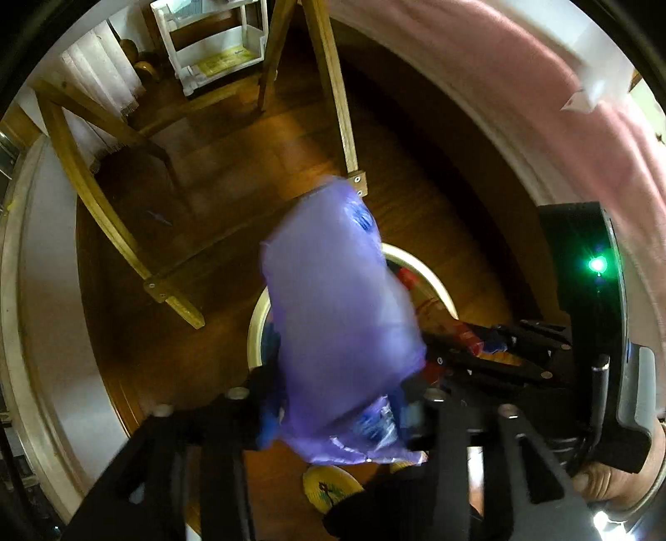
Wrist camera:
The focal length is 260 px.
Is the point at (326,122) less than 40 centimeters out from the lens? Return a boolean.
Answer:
False
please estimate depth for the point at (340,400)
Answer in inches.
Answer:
3.6
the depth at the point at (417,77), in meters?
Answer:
0.371
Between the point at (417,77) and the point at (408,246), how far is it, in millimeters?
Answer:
378
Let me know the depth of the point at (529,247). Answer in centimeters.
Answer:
37.5
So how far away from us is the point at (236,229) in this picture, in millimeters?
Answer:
363
